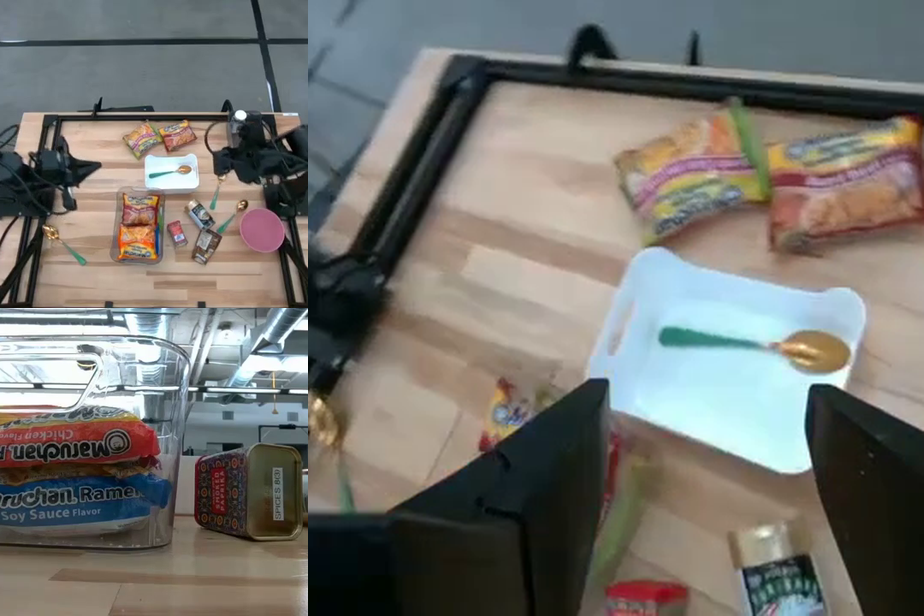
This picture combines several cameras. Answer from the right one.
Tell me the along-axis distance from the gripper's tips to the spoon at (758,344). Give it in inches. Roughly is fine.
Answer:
14 inches
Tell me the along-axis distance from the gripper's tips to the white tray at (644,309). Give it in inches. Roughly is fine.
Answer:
15 inches
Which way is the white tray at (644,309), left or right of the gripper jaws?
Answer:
left
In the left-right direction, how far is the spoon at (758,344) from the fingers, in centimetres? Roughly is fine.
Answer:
8 centimetres right
